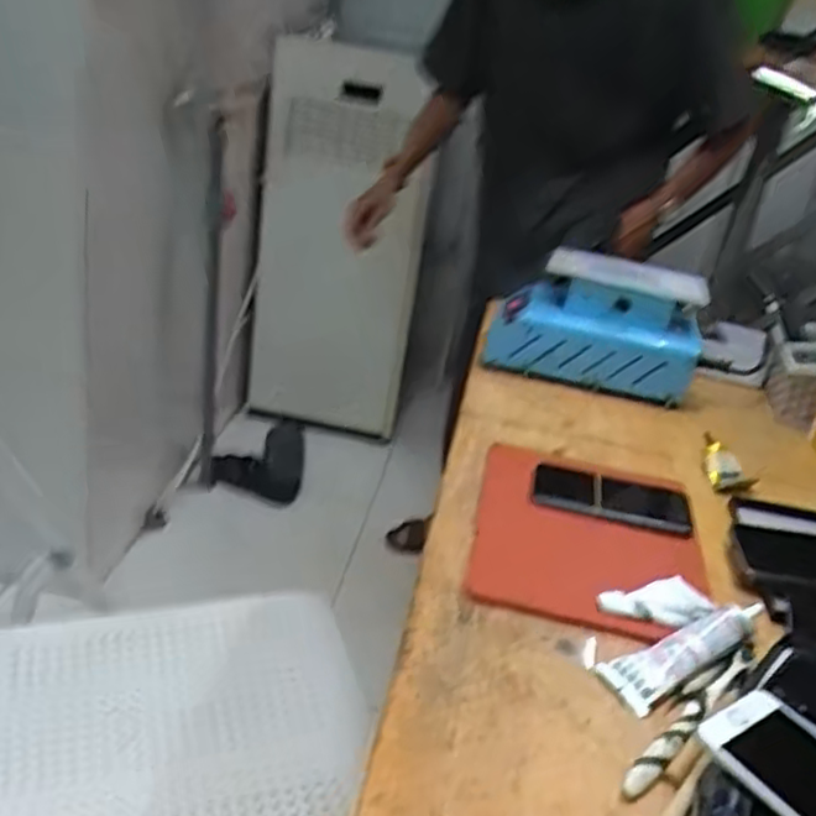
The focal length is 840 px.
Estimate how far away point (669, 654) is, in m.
0.59
